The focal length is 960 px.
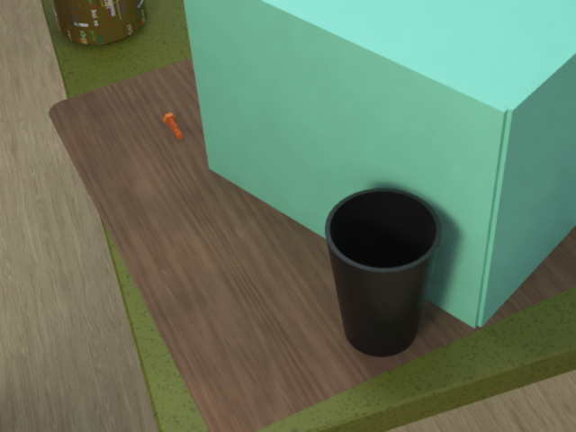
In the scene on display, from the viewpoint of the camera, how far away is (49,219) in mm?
2079

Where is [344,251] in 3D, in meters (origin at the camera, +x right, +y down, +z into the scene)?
(0.037, 0.023, 0.636)

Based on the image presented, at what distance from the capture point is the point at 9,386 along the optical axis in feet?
5.825

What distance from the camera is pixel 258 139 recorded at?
2.343 ft

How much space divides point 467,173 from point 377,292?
0.090m

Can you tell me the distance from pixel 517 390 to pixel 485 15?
4.051 feet

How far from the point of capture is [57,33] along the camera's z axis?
94.1cm

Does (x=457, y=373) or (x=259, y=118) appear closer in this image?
(x=457, y=373)

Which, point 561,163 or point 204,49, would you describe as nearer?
point 561,163

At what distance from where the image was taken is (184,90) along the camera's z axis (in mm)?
867

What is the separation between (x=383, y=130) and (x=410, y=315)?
0.120m

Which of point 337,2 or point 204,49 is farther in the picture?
point 204,49

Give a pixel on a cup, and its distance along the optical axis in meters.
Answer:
[382, 242], 0.647 meters

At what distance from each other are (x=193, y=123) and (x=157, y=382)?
26.9cm

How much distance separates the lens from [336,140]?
0.648 metres

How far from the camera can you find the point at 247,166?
2.455 feet

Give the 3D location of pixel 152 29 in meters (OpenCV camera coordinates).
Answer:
(-0.132, -0.182, 0.938)

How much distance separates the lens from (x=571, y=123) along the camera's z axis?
61.2 cm
